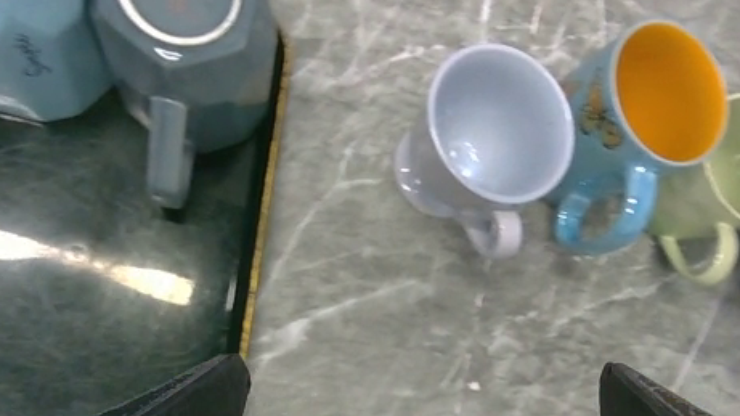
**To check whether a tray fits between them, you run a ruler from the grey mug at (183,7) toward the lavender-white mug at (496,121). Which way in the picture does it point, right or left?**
right

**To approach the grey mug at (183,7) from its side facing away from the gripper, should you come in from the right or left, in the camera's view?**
left

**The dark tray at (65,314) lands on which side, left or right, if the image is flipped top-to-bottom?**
left

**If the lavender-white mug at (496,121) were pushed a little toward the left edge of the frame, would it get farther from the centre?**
no

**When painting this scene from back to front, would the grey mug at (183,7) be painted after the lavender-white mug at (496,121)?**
yes

